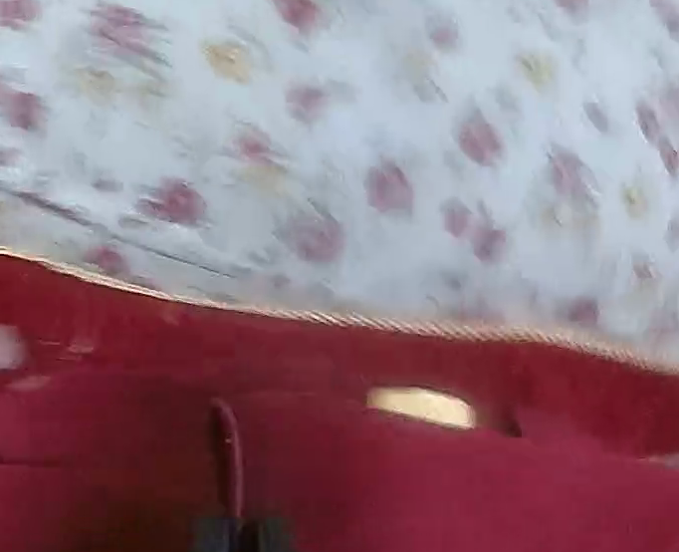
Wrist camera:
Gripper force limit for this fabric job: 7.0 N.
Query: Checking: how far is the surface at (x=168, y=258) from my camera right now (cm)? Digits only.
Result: 32.5
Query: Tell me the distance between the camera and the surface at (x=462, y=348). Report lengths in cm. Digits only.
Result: 36.1
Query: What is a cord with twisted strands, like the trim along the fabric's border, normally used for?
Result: It is normally used to decorate and finish the edge of a fabric item.
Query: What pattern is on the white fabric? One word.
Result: Floral
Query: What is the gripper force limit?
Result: 7.0 N
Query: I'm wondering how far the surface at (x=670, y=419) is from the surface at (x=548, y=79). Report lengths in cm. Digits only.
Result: 23.8
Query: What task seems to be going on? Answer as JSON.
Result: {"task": "handling or arranging fabric", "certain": false}
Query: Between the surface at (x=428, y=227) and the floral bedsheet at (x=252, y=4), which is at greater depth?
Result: surface at (x=428, y=227)
